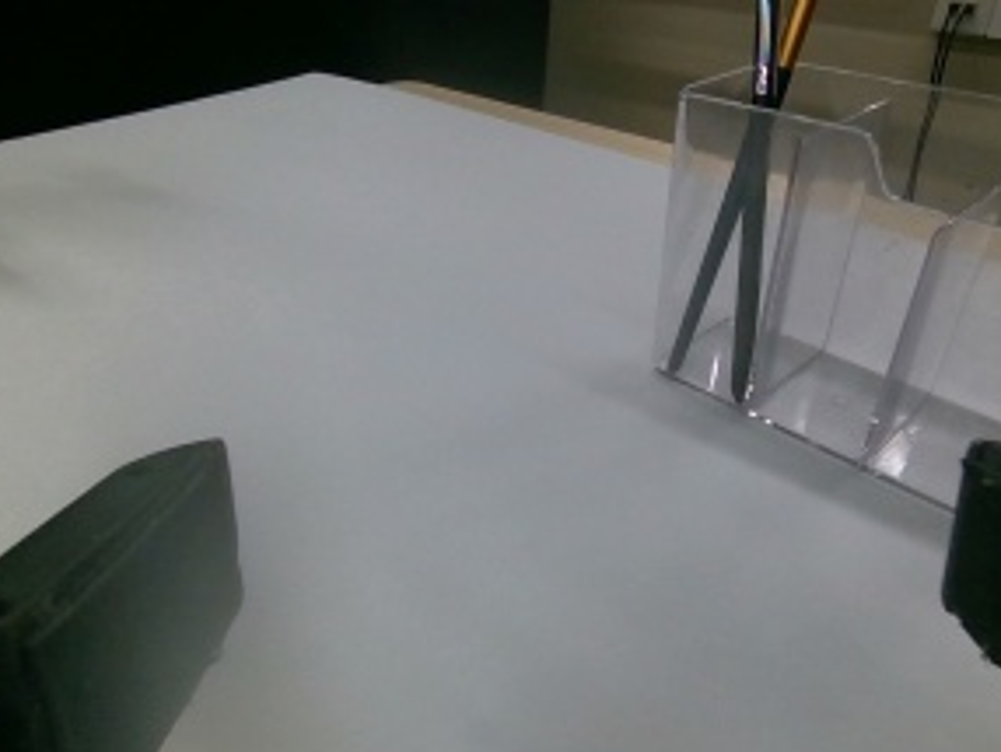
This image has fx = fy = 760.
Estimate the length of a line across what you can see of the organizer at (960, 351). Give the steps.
Physical size: about 11.6 cm
Edges: (891, 477), (956, 91)
Apparent size = sqrt((956 - 891)^2 + (477 - 91)^2) = 391 px
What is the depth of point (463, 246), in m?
0.37
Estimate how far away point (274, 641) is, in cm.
18.6
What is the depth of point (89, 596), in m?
0.06
